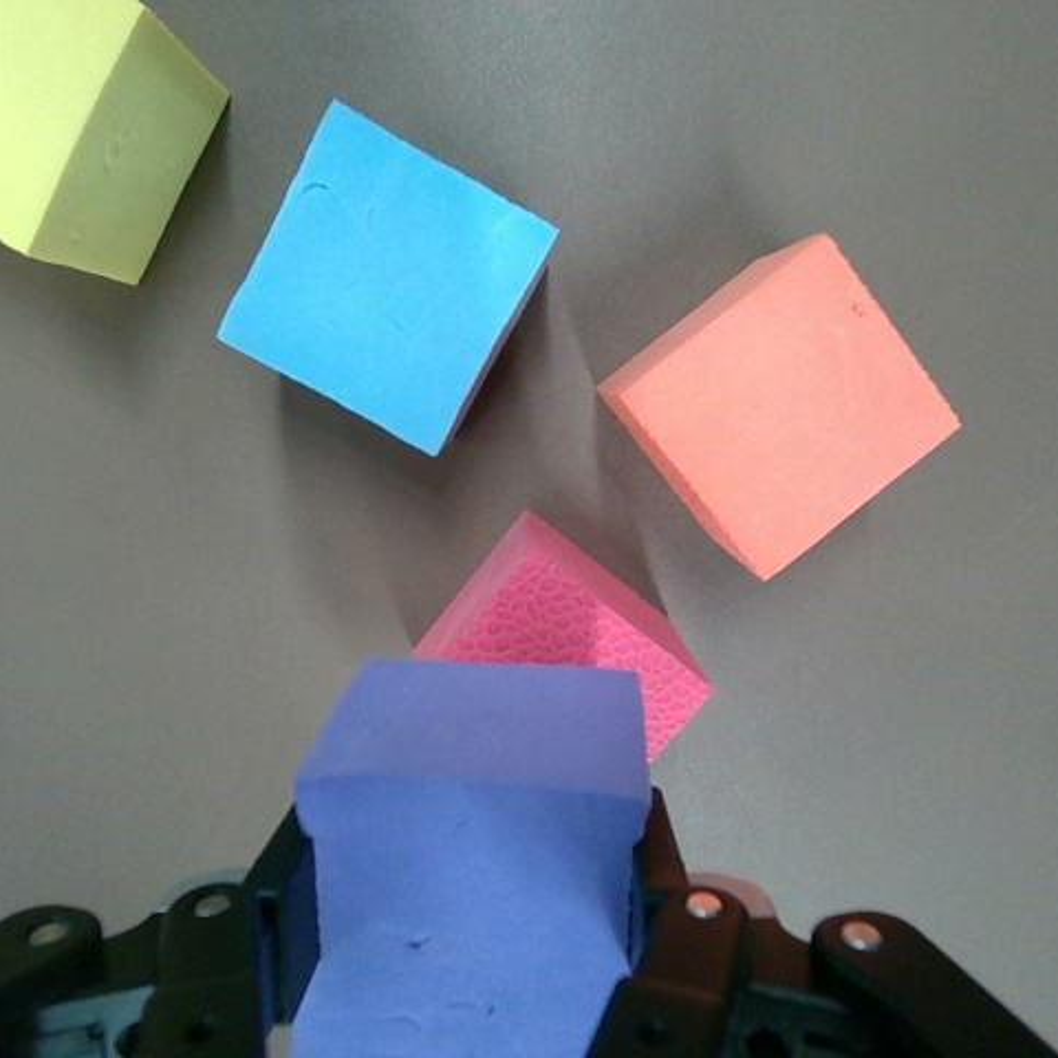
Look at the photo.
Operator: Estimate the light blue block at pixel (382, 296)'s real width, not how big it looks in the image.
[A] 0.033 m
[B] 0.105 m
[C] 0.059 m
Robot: [C] 0.059 m
